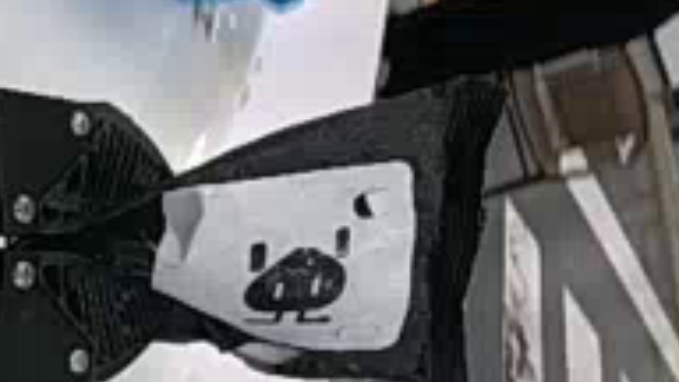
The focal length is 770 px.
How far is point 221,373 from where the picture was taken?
442 millimetres

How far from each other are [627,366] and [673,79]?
3.248 m

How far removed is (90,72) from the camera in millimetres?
426

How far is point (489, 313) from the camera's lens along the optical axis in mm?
2848

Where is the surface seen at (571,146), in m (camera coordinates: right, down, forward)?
(0.801, -0.153, 2.598)

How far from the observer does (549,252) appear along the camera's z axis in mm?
3683

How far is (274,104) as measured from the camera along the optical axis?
1.873 feet

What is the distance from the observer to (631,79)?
2498 millimetres

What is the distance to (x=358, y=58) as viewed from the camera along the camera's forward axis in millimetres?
714

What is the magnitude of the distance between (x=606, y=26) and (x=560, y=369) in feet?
6.234

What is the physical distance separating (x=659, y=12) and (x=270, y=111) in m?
1.581

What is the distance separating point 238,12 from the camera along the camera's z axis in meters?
0.565

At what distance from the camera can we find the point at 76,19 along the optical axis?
42.9cm

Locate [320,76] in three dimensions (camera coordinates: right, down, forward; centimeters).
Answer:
(-1.4, -9.4, 64.3)

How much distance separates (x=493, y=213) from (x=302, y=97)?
2682 mm

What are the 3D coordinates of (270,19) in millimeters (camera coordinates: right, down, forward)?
(-51, -130, 602)
